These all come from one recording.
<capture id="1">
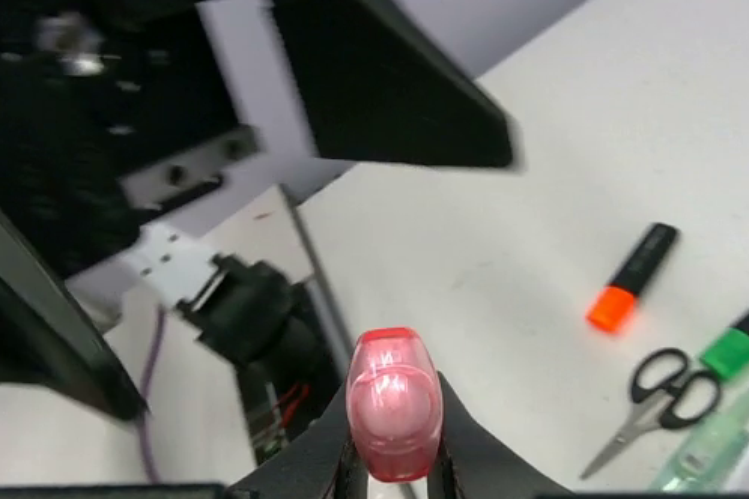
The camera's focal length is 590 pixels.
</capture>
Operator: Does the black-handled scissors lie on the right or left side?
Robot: Right
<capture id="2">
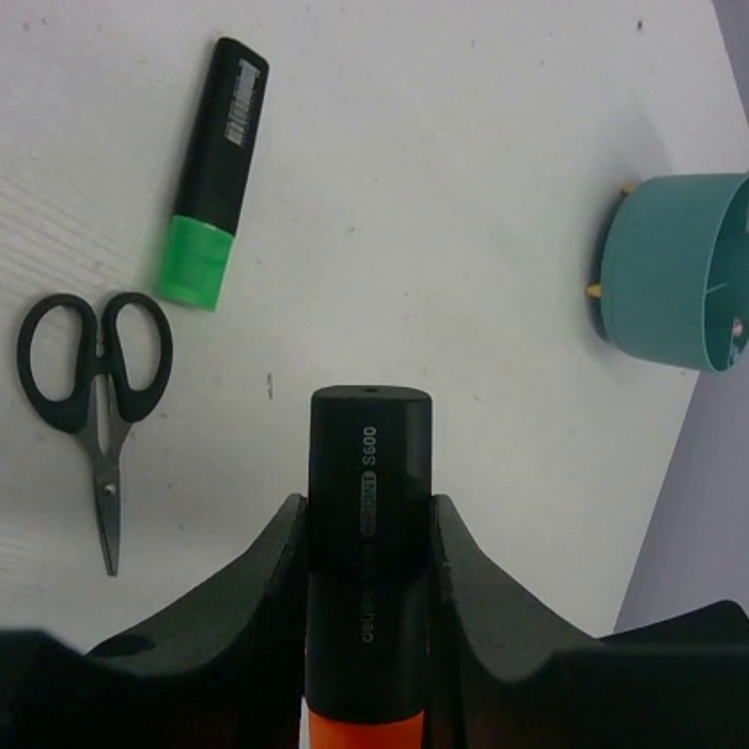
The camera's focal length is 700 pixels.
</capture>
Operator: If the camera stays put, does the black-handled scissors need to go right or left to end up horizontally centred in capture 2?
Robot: Right
